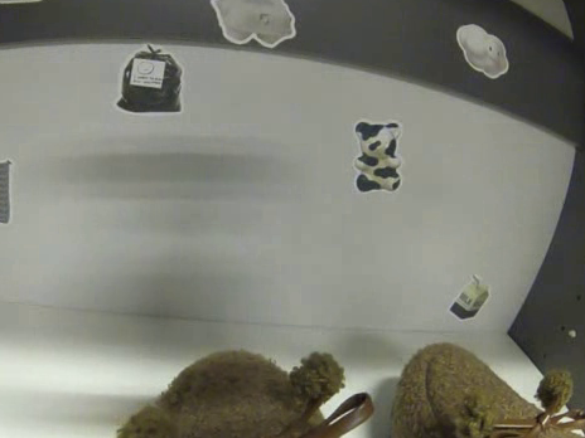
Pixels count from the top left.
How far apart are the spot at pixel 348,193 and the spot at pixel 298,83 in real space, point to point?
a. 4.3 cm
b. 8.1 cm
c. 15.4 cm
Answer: b
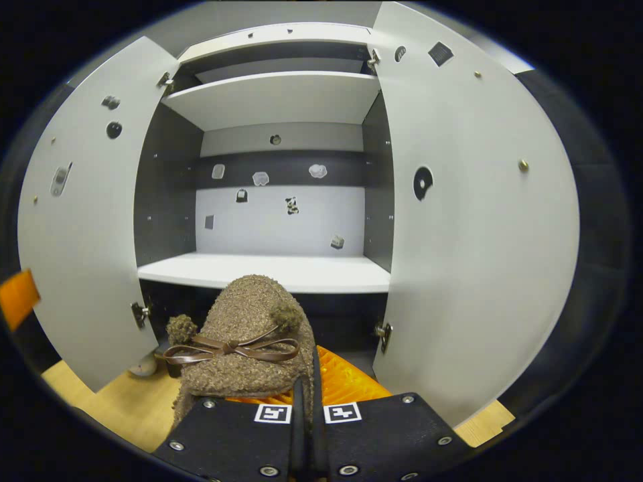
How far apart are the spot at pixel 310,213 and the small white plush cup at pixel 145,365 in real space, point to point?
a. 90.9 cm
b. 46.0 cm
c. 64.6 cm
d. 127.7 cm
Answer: c
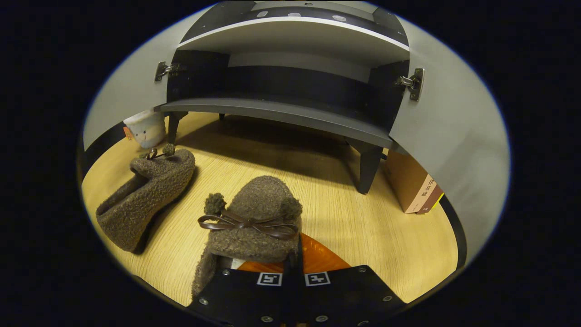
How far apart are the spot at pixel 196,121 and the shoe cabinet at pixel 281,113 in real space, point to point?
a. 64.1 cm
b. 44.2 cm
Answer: b
